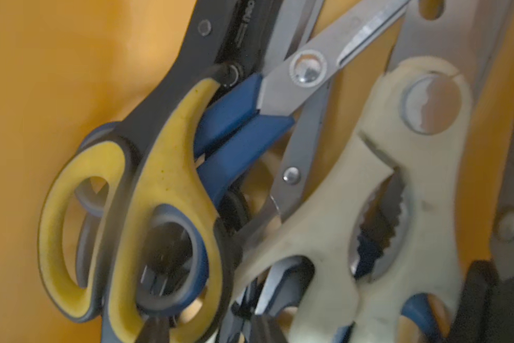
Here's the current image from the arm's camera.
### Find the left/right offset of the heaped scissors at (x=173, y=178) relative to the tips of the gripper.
0.5 inches to the left to line up with the heaped scissors at (x=173, y=178).

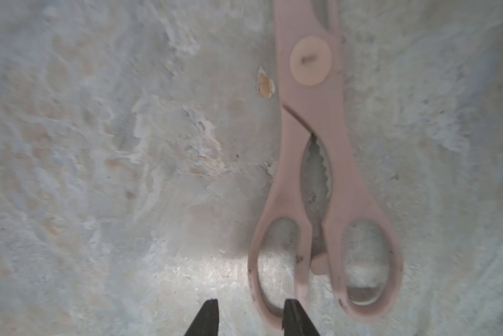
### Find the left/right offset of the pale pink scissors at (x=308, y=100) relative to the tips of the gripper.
0.9 inches to the right to line up with the pale pink scissors at (x=308, y=100).

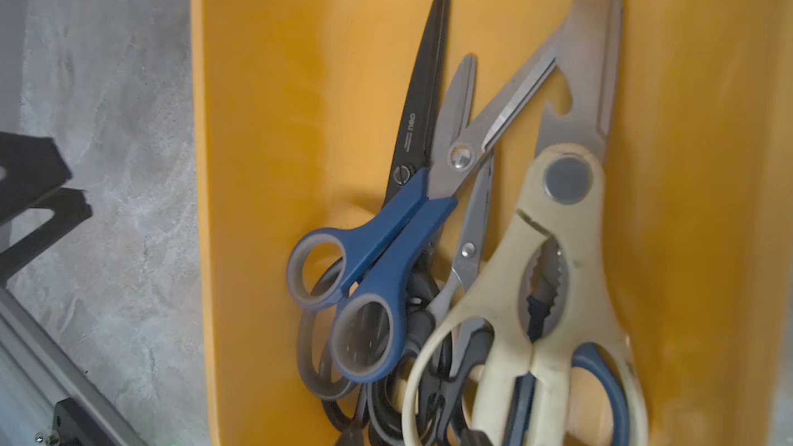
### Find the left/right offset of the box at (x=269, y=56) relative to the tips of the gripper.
2.4 inches to the left to line up with the box at (x=269, y=56).

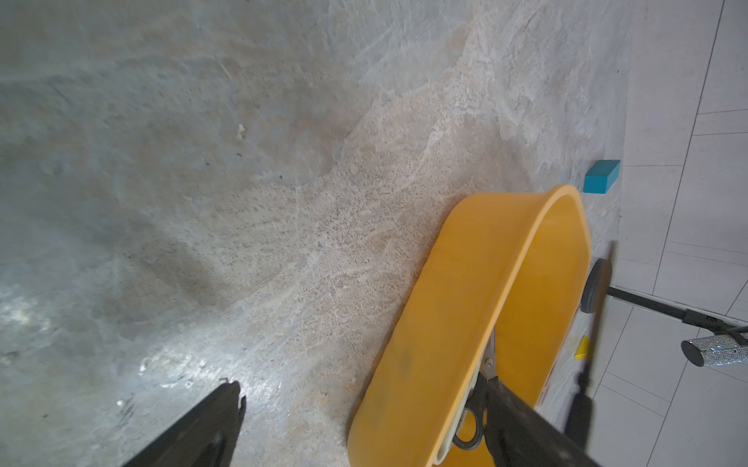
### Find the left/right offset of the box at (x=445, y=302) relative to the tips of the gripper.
1.9 inches to the right to line up with the box at (x=445, y=302).

